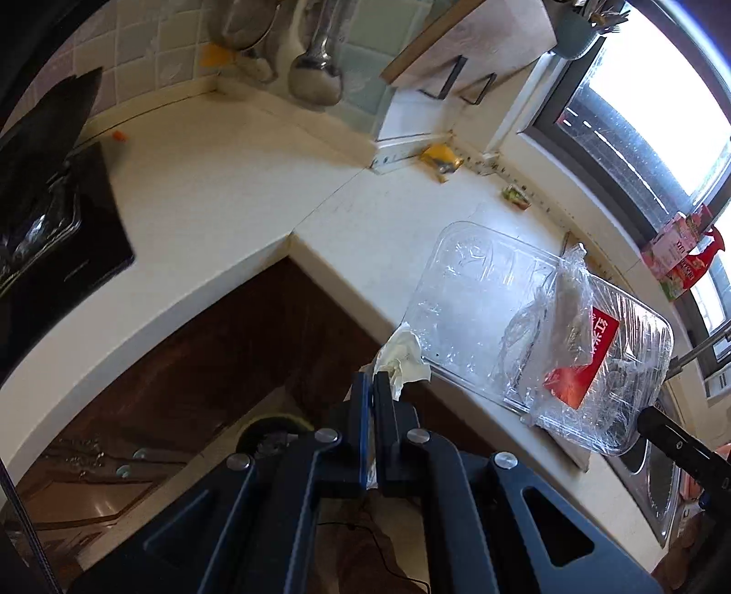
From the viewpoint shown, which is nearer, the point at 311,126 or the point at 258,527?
the point at 258,527

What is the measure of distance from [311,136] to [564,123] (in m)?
0.671

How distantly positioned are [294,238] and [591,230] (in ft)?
2.153

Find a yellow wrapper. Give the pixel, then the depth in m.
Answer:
(441, 158), 0.431 m

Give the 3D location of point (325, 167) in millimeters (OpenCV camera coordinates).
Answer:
(-55, -200, 360)

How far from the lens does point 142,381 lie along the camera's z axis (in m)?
0.252

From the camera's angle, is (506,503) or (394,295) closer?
(506,503)

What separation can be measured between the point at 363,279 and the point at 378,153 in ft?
0.735

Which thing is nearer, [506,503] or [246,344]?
[506,503]

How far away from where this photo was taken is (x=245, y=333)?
40.8cm

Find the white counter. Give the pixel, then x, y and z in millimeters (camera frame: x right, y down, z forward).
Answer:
(219, 183), at (-179, -155, 292)

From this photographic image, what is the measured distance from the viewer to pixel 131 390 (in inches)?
9.48

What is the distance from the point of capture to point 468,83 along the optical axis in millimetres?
320

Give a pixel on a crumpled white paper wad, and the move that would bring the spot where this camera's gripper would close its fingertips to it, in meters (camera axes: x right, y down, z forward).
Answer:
[404,355], offset (0.023, -0.009, 0.023)

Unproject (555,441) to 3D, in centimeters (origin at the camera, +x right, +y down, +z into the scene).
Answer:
(20.8, 14.3, 22.9)

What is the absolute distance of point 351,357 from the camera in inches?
15.13

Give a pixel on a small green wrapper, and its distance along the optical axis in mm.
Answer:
(516, 197), 479 mm

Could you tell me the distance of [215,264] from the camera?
9.23 inches

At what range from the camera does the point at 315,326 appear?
0.406 m

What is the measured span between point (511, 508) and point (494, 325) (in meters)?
0.264

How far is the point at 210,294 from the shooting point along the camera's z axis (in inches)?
9.40
